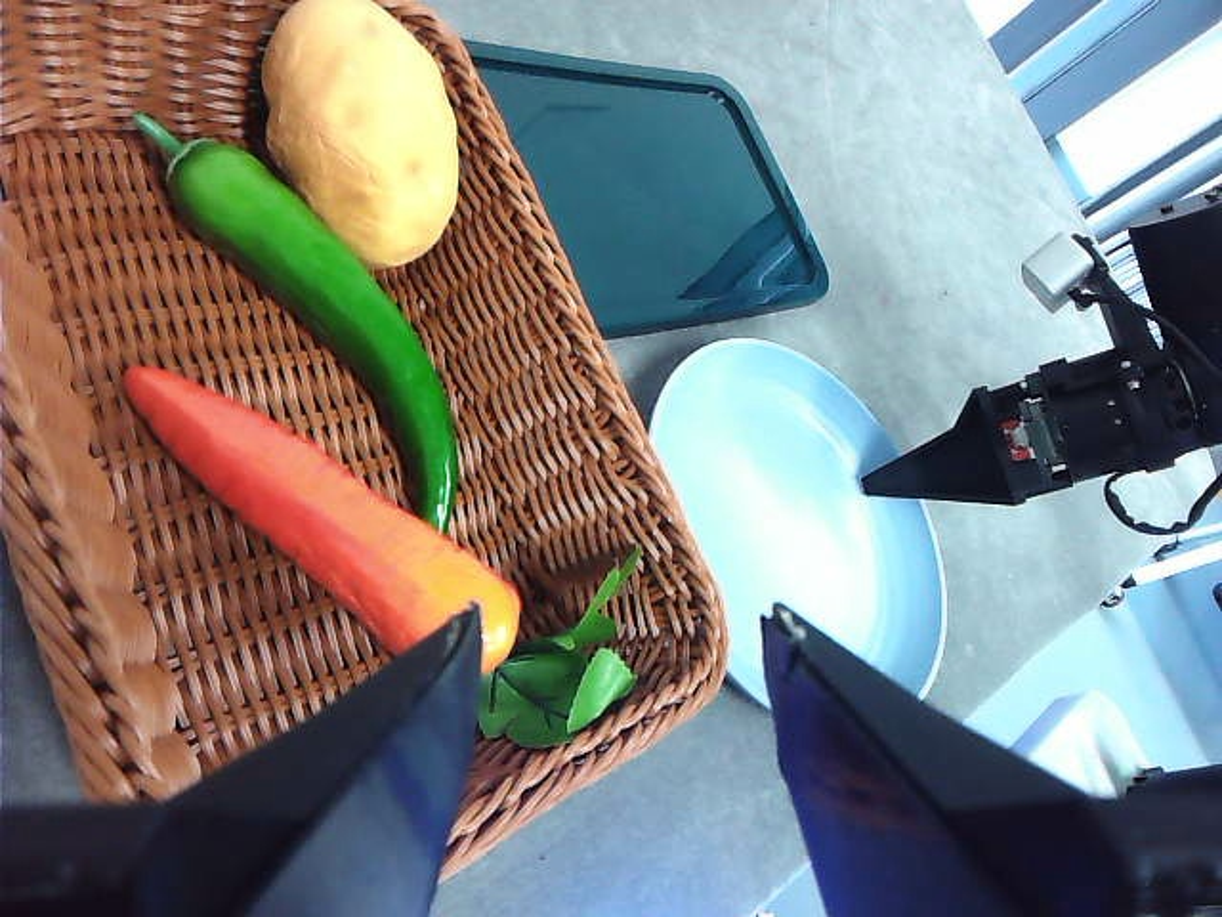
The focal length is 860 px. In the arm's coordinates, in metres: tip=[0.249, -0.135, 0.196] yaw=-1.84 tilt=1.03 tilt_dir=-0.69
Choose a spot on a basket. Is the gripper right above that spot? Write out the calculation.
Basket: at (575, 440)
Spot straight below the gripper: (632, 668)
Offset right in the image ≈ 0.071 m (measured in the arm's xy plane; from this camera angle, the point appears left of the landing spot)
Offset up in the image ≈ 0.138 m
Image right, in the arm's axes = (cos(yaw), sin(yaw)) = (cos(-1.84), sin(-1.84)) = (-0.266, -0.964)
Image up, in the arm's axes = (-sin(yaw), cos(yaw)) = (0.964, -0.266)
Move = offset right × image right + offset up × image up = 0.071 × (-0.266, -0.964) + 0.138 × (0.964, -0.266) = (0.114, -0.105) m
Goal = tip + move = (0.249, -0.135) + (0.114, -0.105) = (0.363, -0.240) m
Distance to move = √(0.114² + (-0.105)²) = 0.155 m
Lined up (within 0.02 m)? 0.155 ≥ 0.02, so no
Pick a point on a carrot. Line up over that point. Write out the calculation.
Carrot: at (316, 512)
Spot straight below the gripper: (632, 668)
Offset right in the image ≈ -0.017 m
Offset up in the image ≈ 0.084 m
Image right, in the arm's axes = (cos(yaw), sin(yaw)) = (cos(-1.84), sin(-1.84)) = (-0.266, -0.964)
Image up, in the arm's axes = (-sin(yaw), cos(yaw)) = (0.964, -0.266)
Move = offset right × image right + offset up × image up = -0.017 × (-0.266, -0.964) + 0.084 × (0.964, -0.266) = (0.085, -0.006) m
Goal = tip + move = (0.249, -0.135) + (0.085, -0.006) = (0.334, -0.141) m
Distance to move = √(0.085² + (-0.006)²) = 0.085 m
Lined up before the move (within 0.02 m)? 0.085 ≥ 0.02, so no
